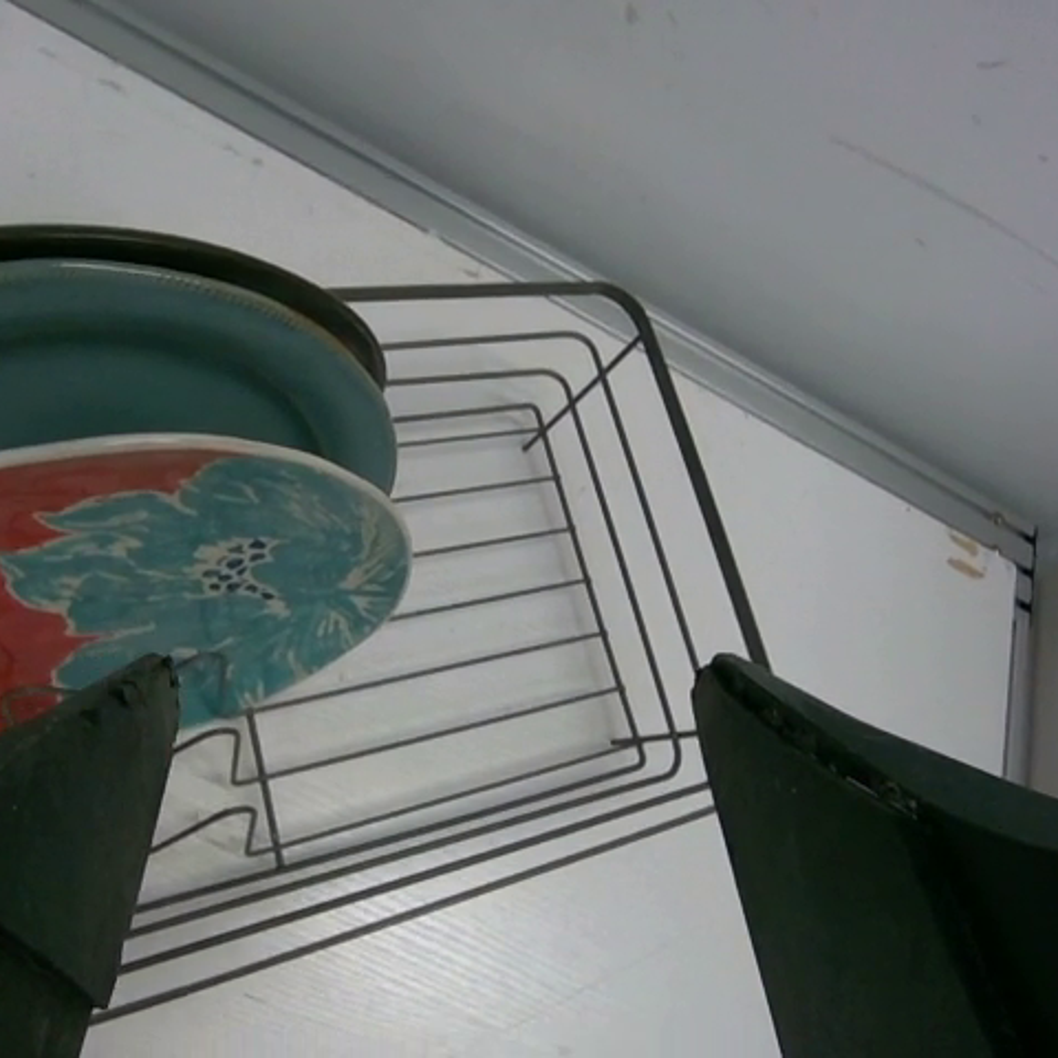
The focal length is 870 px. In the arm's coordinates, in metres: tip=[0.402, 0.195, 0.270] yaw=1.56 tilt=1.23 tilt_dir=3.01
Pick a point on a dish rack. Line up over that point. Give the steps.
Dish rack: at (505, 737)
Going straight down, the gripper lands at: (254, 800)
Error right in the image: about 0.125 m
Error up in the image: about 0.032 m
Image right, in the arm's axes = (cos(yaw), sin(yaw)) = (cos(1.56), sin(1.56)) = (0.011, 1.000)
Image up, in the arm's axes = (-sin(yaw), cos(yaw)) = (-1.000, 0.011)
Move = error right * image right + error up * image up = 0.125 * (0.011, 1.000) + 0.032 * (-1.000, 0.011) = (-0.031, 0.125) m
New position = tip + move = (0.402, 0.195) + (-0.031, 0.125) = (0.371, 0.320) m
Distance to move = sqrt((-0.031)^2 + 0.125^2) = 0.129 m
Already lined up (within 0.02 m)? 0.129 >= 0.02, so no
